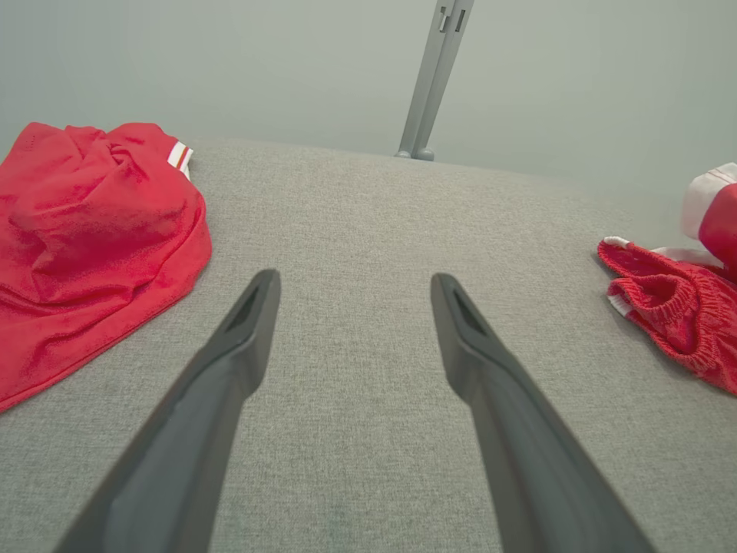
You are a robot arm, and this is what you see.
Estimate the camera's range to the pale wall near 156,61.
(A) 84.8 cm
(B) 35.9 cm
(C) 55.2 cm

C

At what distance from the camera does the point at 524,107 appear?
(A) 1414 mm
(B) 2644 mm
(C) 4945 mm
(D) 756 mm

D

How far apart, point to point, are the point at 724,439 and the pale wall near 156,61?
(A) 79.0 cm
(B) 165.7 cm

A

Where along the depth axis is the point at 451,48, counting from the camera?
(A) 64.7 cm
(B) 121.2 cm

A

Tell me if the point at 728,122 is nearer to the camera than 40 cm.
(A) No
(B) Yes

A

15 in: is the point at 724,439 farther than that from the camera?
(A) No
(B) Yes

A

